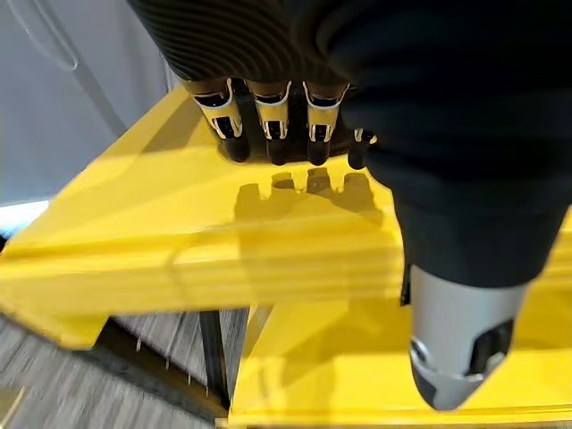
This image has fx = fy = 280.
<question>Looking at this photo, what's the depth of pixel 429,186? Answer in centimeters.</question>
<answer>5.4</answer>
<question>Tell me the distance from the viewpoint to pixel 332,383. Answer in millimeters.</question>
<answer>458</answer>
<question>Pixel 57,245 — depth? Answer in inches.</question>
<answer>6.3</answer>
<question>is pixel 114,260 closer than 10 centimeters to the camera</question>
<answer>No</answer>
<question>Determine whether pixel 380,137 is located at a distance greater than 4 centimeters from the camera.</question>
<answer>Yes</answer>
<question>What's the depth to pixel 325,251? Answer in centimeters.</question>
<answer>13.5</answer>
